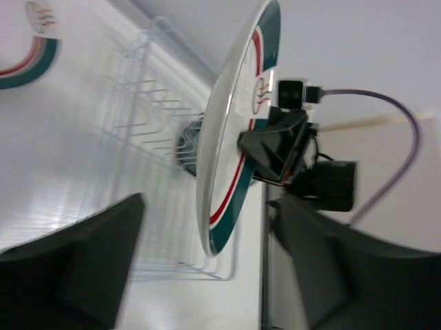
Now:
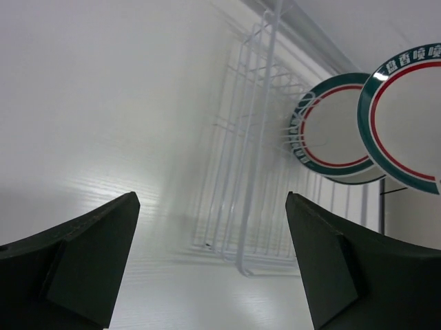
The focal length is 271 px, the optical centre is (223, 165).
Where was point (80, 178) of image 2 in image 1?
out of view
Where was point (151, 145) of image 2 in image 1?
[5, 150]
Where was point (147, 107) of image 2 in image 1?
[2, 110]
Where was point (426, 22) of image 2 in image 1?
[286, 61]
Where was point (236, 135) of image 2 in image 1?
[113, 145]
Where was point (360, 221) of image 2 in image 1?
[242, 227]
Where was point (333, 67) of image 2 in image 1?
hidden
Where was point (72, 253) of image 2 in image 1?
on the gripper
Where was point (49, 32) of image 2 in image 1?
out of view
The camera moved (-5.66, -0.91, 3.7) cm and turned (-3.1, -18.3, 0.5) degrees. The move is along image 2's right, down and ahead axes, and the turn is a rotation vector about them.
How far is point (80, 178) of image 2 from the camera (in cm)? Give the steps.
Same point in image 1: out of view, so can't triangulate
Depth by eye ≈ 30.5 cm
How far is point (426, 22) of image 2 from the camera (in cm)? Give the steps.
Same point in image 1: (286, 61)
Lens distortion: small
With the camera's turn undone = (286, 61) rotated by (3.1, 18.3, -0.5) degrees = (390, 26)
Disparity in x = 390 - 426 = -36 px
Pixels from centre = 390 - 223 = 167 px
Depth = (focal length × move right - pixels from centre × move ahead) / disparity = (271 × (-5.66) - 167 × 3.7) / (-36) = (-1533.86 - 617.9) / (-36) = -2151.76 / (-36) = 59.8 cm
